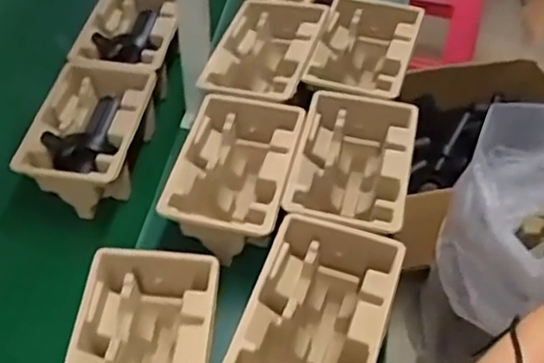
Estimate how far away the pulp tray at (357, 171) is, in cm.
83.4
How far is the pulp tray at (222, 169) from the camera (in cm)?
84.5
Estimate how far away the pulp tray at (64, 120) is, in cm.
89.9
